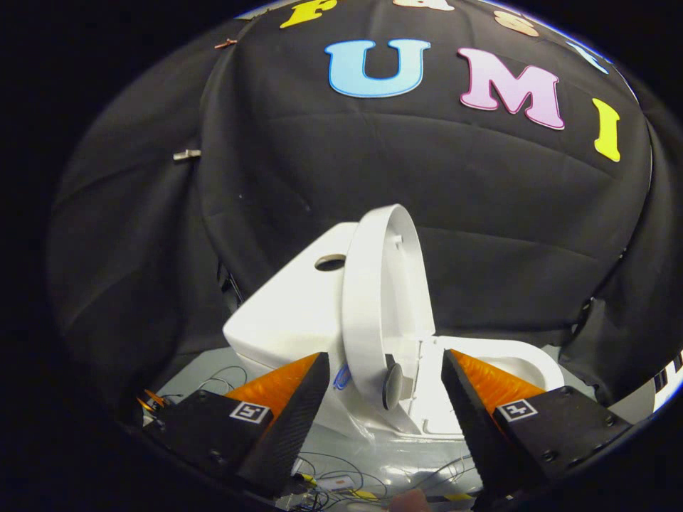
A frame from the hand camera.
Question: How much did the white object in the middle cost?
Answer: Can't tell from the photo.

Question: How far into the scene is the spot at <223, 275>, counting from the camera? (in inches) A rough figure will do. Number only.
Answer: 37

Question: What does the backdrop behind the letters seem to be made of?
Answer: It seems to be made of black fabric.

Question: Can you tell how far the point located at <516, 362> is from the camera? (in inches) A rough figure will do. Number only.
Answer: 16

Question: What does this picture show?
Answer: A gripper with two black and orange fingers is in front of a white, toilet-like object with a raised lid, with a dark backdrop carrying colorful letters behind it.

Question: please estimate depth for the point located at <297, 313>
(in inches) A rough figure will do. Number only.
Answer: 9

